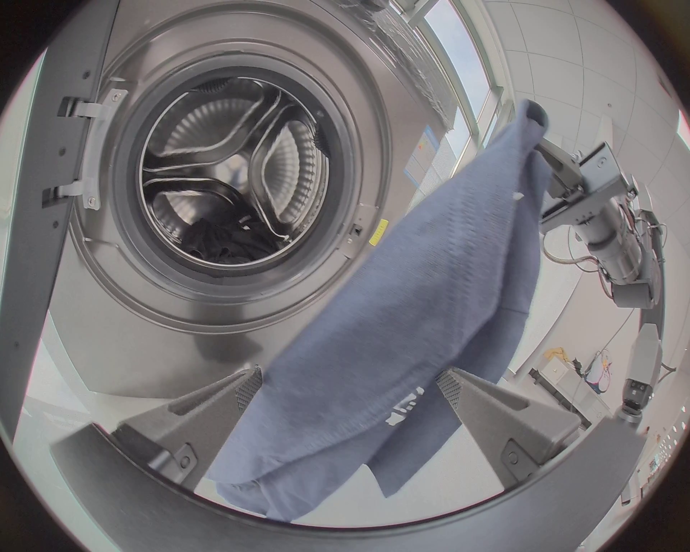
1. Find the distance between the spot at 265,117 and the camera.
13.7 in
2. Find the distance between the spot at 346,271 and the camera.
14.3 in
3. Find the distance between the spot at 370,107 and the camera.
8.4 in
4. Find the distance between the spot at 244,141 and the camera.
13.7 in
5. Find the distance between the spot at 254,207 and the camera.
18.3 in
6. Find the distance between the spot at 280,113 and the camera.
14.3 in
